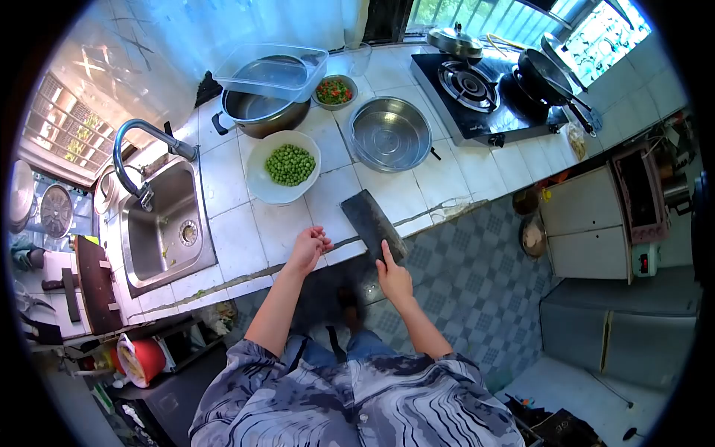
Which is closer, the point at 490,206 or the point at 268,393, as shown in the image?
the point at 268,393

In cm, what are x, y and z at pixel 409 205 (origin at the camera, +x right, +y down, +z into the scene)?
(13.0, -6.7, 60.9)

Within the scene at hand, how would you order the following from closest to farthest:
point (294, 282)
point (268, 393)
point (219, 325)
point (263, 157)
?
1. point (268, 393)
2. point (294, 282)
3. point (263, 157)
4. point (219, 325)

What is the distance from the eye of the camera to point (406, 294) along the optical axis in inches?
19.96

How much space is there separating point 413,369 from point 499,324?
1.426 m

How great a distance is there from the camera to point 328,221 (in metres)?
0.593

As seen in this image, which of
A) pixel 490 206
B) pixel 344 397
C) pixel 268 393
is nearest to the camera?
pixel 268 393

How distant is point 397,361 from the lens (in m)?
0.361

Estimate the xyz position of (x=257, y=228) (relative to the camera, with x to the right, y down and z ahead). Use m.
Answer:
(-0.280, -0.004, 0.574)

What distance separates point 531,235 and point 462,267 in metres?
0.639

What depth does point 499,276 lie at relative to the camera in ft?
4.532

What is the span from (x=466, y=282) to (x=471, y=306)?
174mm

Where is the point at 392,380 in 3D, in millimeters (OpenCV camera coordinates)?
(49, 238, 303)

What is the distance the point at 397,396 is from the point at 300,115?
653 millimetres

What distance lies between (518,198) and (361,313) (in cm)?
137.9

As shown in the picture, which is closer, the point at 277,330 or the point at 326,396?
the point at 326,396

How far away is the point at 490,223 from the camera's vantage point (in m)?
1.452

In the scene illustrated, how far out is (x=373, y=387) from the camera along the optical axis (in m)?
0.300

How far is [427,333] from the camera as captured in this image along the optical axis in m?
0.440

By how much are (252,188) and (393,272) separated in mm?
402

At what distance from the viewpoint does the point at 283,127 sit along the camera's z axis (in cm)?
56.6

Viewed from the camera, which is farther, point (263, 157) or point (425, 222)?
point (425, 222)

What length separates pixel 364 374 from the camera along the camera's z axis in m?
0.341
